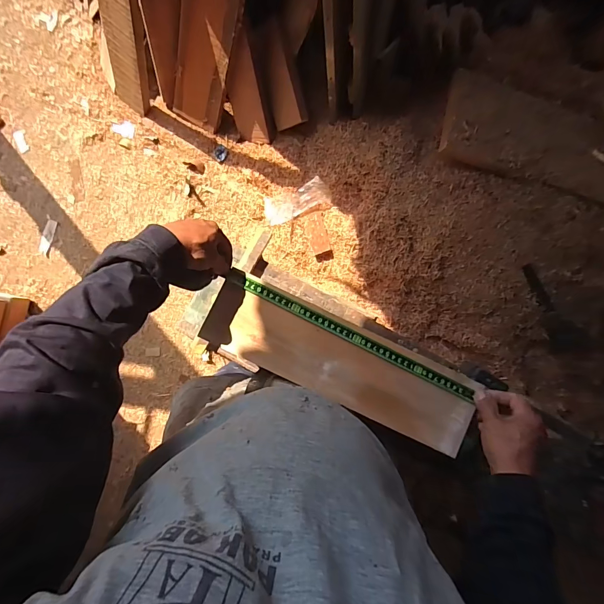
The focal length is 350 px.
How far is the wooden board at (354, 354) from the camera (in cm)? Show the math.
Edges: (213, 304), (469, 424)
Actual size ≈ 40.9 cm
Size in the image = √((469 - 213)² + (424 - 304)²) = 283 px
Depth = focal length × actual size / size in the image = 350 × 40.9 / 283 = 50.6 cm
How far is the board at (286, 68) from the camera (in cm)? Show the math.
Edges: (269, 20), (293, 127)
Actual size ≈ 37.9 cm
Size in the image = √((293 - 269)² + (127 - 20)²) = 110 px
Depth = focal length × actual size / size in the image = 350 × 37.9 / 110 = 120.6 cm
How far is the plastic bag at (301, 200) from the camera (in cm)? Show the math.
Edges: (264, 215), (328, 188)
Actual size ≈ 24.5 cm
Size in the image = √((328 - 264)² + (215 - 188)²) = 69 px
Depth = focal length × actual size / size in the image = 350 × 24.5 / 69 = 124.3 cm
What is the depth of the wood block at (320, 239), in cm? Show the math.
Edges: (311, 213), (325, 259)
Actual size ≈ 16.7 cm
Size in the image = √((325 - 311)² + (259 - 213)²) = 48 px
Depth = focal length × actual size / size in the image = 350 × 16.7 / 48 = 121.8 cm
